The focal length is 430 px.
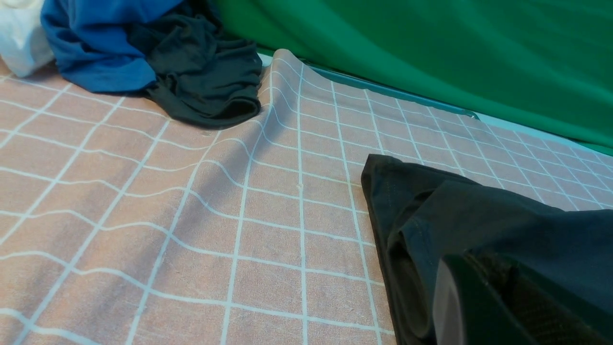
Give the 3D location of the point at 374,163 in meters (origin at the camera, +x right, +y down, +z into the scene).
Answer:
(0.064, -0.014, 0.413)

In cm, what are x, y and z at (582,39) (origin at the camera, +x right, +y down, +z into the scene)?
(36.5, -18.4, 57.5)

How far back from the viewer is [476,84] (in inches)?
24.51

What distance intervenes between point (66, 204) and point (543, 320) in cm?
30.3

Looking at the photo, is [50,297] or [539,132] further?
[539,132]

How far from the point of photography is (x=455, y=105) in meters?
0.65

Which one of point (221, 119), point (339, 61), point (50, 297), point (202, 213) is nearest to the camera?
point (50, 297)

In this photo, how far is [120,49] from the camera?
43.9 centimetres

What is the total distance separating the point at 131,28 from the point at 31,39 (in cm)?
9.5

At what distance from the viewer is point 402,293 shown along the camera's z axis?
0.970ft

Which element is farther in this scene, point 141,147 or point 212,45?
point 212,45

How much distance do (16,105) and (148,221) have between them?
18.7 cm

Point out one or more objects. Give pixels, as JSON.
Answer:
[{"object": "shirt", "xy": [503, 216]}]

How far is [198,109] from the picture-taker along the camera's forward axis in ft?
1.44

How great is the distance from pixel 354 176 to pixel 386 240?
10.2 centimetres

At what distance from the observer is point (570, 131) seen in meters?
0.68

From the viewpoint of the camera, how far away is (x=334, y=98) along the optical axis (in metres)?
0.58

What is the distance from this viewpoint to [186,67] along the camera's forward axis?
1.550ft
